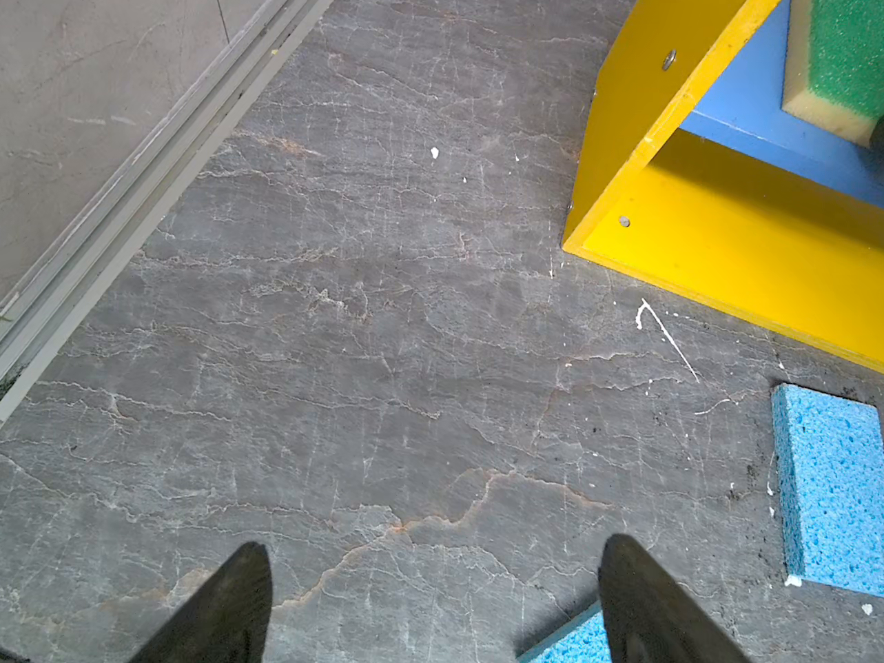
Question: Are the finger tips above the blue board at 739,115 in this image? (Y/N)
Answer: N

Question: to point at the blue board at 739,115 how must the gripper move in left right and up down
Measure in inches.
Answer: right 6.4 in, up 2.5 in

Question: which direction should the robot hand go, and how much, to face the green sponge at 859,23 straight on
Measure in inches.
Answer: right 9.5 in, up 4.1 in

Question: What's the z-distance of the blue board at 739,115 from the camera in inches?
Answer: 9.6 in

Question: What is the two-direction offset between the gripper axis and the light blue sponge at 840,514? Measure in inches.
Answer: right 10.7 in, down 6.5 in

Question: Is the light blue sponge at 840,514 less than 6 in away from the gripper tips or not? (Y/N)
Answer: N

